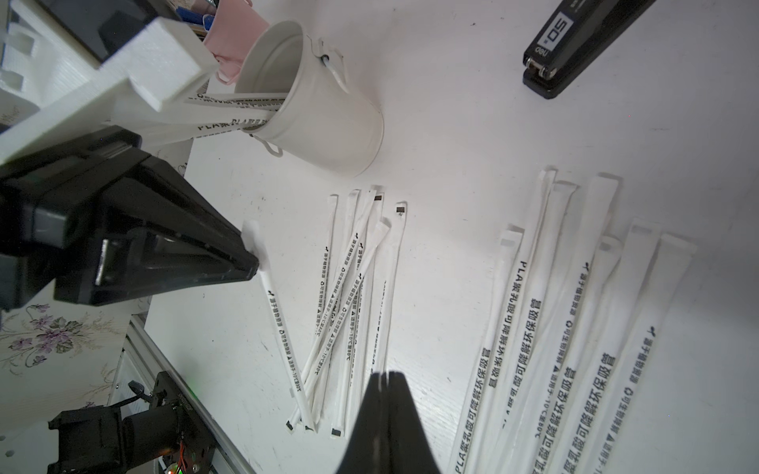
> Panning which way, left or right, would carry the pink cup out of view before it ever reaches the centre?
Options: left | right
right
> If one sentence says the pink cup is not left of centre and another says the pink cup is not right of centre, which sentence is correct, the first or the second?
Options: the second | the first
the second
